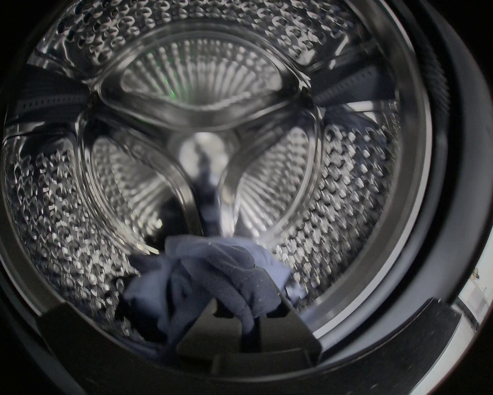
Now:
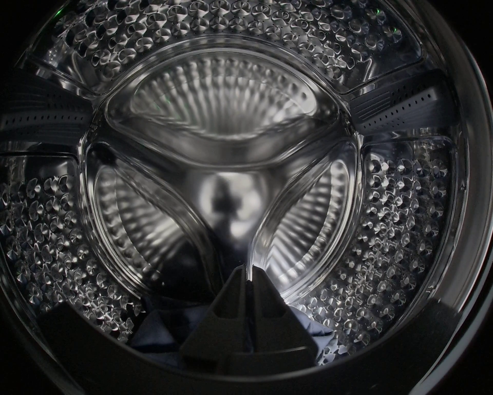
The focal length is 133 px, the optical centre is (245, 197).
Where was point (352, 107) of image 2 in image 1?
[311, 82]
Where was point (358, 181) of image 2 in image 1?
[318, 148]
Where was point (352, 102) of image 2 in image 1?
[312, 78]
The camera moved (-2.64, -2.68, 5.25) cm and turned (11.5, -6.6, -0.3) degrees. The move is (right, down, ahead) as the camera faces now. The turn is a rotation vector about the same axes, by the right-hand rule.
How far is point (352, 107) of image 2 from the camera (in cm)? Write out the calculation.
In image 1: (311, 82)
Lens distortion: too large to triangulate
Depth by eye ≈ 14.9 cm
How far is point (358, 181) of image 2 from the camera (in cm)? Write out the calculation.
In image 1: (318, 148)
Lens distortion: too large to triangulate
Depth by eye ≈ 20.8 cm
